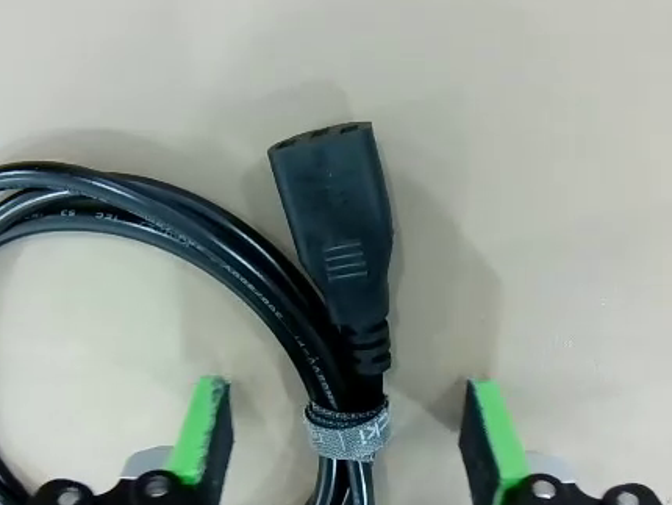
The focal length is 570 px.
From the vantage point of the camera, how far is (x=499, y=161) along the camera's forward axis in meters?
0.13

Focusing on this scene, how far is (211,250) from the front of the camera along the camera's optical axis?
0.434 ft

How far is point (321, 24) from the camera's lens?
12.3 centimetres

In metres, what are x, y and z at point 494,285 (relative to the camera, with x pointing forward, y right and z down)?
(0.142, 0.041, 0.008)

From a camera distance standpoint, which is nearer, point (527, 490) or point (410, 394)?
point (527, 490)

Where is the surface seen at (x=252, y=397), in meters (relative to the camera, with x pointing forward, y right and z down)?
(0.156, -0.024, 0.041)

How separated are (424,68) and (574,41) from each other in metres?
0.04

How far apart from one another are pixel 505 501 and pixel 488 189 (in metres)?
0.07

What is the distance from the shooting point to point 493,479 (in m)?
0.10

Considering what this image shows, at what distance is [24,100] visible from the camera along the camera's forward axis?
13.0cm

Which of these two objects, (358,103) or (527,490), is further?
(358,103)

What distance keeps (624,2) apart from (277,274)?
110mm

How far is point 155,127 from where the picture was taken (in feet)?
0.43

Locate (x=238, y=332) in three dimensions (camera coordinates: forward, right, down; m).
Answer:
(0.149, -0.026, 0.021)

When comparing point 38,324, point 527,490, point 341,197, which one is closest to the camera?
point 527,490

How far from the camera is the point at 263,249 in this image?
0.14 meters

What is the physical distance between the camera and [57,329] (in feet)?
0.50

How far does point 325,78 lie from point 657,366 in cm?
12.5

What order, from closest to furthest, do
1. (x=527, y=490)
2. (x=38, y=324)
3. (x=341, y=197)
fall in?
(x=527, y=490) → (x=341, y=197) → (x=38, y=324)

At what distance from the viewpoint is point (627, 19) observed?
11.9cm

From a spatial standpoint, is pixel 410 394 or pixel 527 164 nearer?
pixel 527 164

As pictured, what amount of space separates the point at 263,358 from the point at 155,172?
57 mm

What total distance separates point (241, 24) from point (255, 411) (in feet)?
0.34
